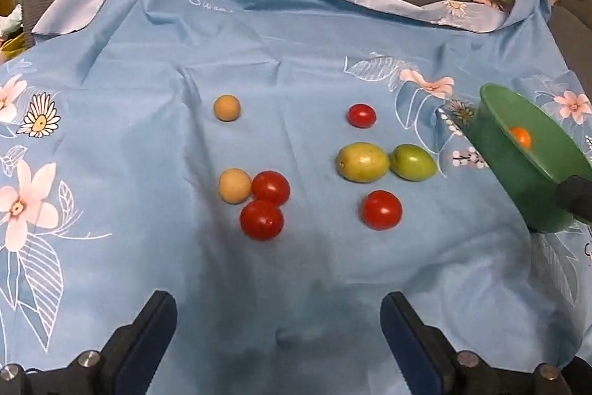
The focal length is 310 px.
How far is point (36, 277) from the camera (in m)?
0.165
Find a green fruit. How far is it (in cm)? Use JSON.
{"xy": [361, 161], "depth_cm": 24.6}
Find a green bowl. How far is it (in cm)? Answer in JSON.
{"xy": [529, 177], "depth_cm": 21.9}
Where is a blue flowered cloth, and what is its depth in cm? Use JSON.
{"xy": [75, 200], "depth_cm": 20.8}
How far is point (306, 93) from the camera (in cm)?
32.6
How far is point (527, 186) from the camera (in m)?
0.225
